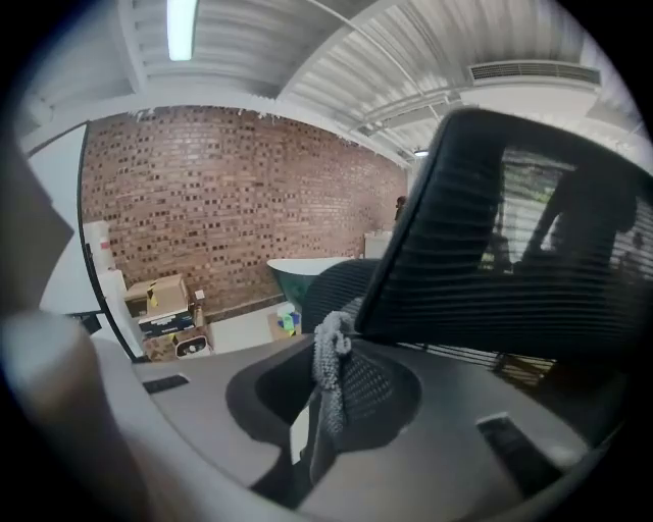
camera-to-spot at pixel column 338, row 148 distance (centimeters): 177
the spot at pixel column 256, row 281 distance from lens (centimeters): 158
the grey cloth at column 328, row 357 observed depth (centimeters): 9
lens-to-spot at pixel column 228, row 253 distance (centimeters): 134
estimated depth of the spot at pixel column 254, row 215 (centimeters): 142
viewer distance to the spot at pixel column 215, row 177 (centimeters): 112
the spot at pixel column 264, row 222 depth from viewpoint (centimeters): 150
